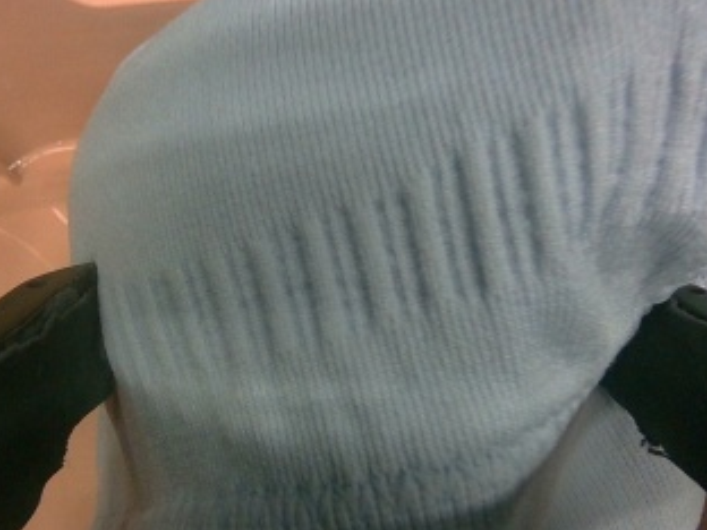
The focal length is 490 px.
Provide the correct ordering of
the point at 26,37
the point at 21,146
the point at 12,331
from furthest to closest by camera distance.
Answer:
1. the point at 21,146
2. the point at 26,37
3. the point at 12,331

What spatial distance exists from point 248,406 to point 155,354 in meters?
0.017

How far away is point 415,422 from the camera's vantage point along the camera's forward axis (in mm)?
65

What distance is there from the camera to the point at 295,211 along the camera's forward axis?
6.2 centimetres

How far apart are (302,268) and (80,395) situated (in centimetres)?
4.1

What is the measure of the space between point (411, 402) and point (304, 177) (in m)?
0.032

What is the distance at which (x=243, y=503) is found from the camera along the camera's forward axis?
0.233 ft

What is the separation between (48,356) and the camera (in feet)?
0.209

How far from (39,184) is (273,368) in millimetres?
126

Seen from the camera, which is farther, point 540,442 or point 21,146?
point 21,146

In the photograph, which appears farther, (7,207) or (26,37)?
(7,207)

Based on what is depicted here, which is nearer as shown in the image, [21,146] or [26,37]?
[26,37]

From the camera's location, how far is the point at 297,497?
0.069 meters

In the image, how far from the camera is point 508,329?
0.213ft

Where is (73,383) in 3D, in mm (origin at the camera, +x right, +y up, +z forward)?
(-42, -18, 70)

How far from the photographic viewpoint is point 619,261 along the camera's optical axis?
2.63 inches

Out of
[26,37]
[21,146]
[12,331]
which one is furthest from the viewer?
[21,146]

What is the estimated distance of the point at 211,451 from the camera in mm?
71

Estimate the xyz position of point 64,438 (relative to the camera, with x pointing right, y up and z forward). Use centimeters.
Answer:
(-4.3, -2.6, 6.8)

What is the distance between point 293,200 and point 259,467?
1.51 inches

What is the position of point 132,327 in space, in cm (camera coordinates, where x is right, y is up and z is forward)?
(-3.4, -1.0, 7.3)

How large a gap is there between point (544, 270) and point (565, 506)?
0.039 meters

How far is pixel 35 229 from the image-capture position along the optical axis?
0.468 ft
